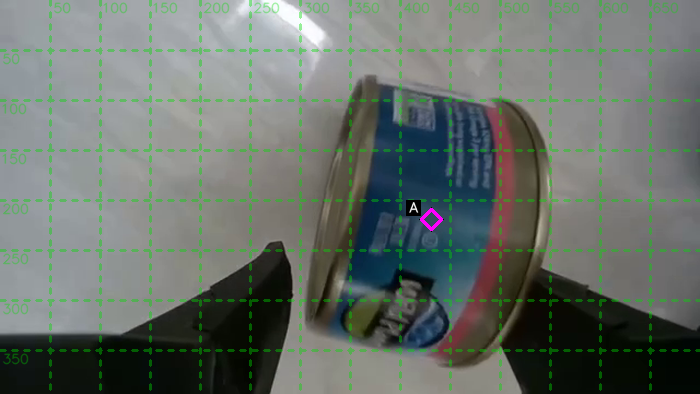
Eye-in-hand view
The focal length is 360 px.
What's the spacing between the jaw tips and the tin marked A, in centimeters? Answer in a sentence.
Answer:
The Euclidean distance from the gripper fingertips to the tin marked A is 3.9 centimeters.
